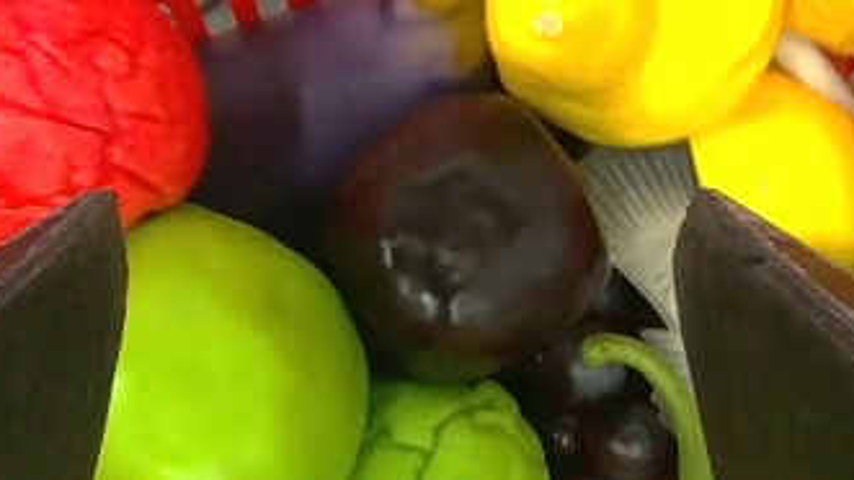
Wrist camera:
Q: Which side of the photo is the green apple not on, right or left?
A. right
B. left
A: A
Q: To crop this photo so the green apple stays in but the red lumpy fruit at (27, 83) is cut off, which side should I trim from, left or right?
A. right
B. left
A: B
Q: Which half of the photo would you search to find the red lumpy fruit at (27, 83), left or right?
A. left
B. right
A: A
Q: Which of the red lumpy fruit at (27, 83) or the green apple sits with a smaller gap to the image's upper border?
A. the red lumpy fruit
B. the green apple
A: A
